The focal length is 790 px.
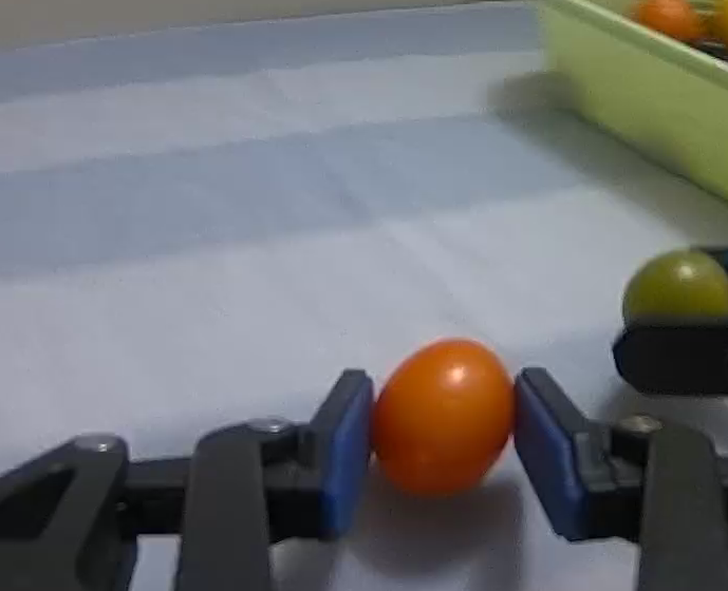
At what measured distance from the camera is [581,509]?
0.350 ft

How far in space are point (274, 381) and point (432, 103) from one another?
161mm

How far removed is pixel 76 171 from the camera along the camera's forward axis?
9.94 inches

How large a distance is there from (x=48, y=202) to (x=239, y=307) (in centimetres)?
8.1

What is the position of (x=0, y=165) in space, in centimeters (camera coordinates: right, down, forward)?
(-12.9, -4.2, 25.3)

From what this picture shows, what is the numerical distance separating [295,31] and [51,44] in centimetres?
11.9

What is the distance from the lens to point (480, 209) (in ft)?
0.824

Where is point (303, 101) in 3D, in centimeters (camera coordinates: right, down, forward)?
(-2.4, -7.5, 30.3)

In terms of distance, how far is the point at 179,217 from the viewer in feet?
0.776

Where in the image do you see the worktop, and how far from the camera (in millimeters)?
[15, 242], 222 millimeters

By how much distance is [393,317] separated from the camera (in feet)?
0.692

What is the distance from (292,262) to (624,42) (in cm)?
13.9

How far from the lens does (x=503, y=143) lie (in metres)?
0.286

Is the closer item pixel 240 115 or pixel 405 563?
pixel 405 563

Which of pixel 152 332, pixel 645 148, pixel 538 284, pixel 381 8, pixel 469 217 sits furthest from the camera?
pixel 381 8

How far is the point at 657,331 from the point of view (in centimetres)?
15.0

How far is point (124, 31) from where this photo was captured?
0.355 m

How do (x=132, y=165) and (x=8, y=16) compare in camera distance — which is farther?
(x=8, y=16)
